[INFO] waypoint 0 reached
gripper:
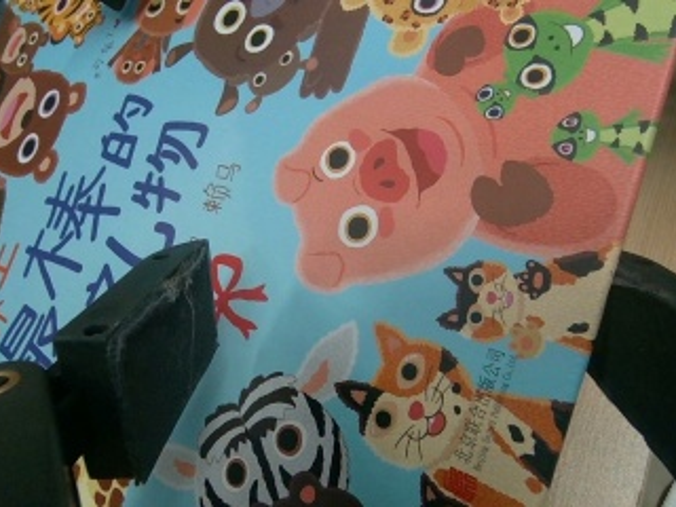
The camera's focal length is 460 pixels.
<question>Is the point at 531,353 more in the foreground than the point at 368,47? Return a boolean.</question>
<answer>True</answer>
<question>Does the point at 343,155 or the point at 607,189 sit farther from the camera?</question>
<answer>the point at 343,155</answer>
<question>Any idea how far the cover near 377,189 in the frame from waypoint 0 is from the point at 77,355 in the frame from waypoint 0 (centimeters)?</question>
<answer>The distance is about 6.0 centimetres.</answer>
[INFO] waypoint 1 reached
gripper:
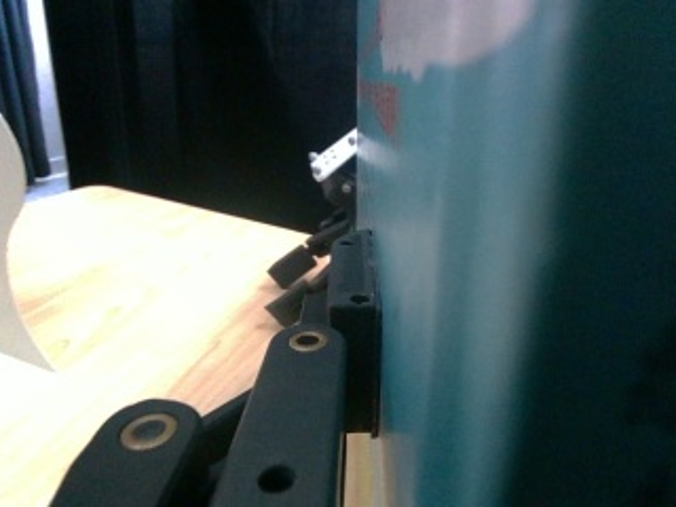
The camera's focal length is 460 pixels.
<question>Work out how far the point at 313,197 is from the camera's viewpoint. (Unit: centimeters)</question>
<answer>Roughly 134.6 centimetres.</answer>
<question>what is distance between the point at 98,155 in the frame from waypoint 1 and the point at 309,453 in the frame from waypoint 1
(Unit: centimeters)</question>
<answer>It comes to 150.2 centimetres.</answer>
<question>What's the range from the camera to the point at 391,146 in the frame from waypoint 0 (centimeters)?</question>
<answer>The depth is 9.4 centimetres.</answer>
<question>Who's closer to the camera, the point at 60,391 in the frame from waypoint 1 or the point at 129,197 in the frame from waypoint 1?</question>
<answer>That's the point at 60,391 in the frame from waypoint 1.</answer>
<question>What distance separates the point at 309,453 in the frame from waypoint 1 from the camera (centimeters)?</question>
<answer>It's about 5.8 centimetres away.</answer>
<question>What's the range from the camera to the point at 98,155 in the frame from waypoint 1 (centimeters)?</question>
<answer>Maybe 135.3 centimetres.</answer>
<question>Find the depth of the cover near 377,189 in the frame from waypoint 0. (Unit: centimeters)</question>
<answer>I'd estimate 9.4 centimetres.</answer>
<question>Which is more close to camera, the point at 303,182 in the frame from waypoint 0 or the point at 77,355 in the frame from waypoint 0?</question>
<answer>The point at 77,355 in the frame from waypoint 0, by the look of it.</answer>
